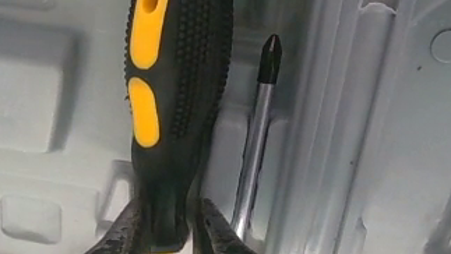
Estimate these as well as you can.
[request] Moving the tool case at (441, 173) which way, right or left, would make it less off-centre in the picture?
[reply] left
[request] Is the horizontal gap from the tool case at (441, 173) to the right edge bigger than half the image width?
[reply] no
